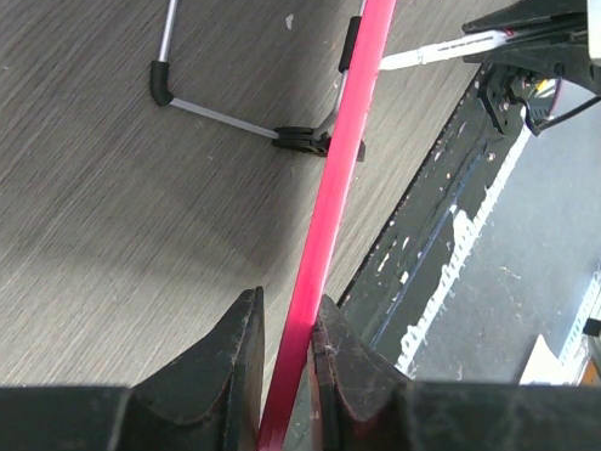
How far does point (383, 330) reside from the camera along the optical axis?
491mm

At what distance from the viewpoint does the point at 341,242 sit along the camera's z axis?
44.2 cm

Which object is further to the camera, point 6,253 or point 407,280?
point 407,280

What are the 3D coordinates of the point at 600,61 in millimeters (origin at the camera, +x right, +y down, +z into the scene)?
(106, -58, 188)

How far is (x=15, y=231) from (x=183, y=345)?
132 mm

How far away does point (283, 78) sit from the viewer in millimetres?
378

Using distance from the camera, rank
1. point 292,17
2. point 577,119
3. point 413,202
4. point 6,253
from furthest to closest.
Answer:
point 577,119 → point 413,202 → point 292,17 → point 6,253

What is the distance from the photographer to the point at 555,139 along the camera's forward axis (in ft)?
2.240

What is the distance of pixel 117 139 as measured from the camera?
304 millimetres

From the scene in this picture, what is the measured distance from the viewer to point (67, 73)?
0.920 feet

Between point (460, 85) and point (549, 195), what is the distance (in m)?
0.254

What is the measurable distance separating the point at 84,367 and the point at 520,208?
20.86 inches

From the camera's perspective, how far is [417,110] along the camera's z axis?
48.7 centimetres

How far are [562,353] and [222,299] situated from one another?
63.6 centimetres

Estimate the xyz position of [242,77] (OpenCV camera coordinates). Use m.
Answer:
(-0.039, -0.099, 0.355)

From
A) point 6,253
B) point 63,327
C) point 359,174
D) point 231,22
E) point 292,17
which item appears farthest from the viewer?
point 359,174

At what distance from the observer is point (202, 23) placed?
33.0 centimetres

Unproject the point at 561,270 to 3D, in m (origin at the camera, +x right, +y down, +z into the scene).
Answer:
(0.373, 0.065, 0.753)

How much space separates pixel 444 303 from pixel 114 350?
357 millimetres

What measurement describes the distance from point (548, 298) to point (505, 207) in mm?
197

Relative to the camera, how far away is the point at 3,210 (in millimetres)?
267

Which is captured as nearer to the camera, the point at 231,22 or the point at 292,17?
the point at 231,22

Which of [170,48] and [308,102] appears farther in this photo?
[308,102]
